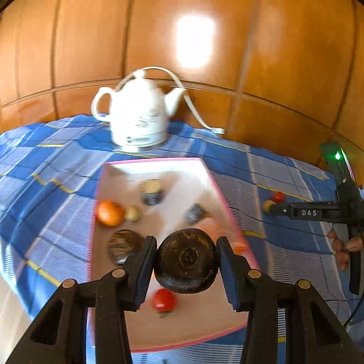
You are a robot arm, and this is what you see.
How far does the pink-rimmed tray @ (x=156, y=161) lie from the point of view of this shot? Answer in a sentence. The camera is 13.1 inches from the pink-rimmed tray @ (x=156, y=161).
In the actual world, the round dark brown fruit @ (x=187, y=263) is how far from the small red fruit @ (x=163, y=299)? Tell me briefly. roughly 3.3 inches
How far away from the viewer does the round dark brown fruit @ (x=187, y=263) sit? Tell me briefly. About 3.7 inches from the camera.
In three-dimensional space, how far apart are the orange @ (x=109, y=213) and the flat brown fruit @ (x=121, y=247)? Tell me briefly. Around 2.0 inches.
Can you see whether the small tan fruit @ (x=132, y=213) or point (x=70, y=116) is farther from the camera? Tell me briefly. Point (x=70, y=116), I'd say.
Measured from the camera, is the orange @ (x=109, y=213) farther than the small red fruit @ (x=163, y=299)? Yep.
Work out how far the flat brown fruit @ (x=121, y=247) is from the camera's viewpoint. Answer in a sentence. The flat brown fruit @ (x=121, y=247) sits about 7.1 inches away.
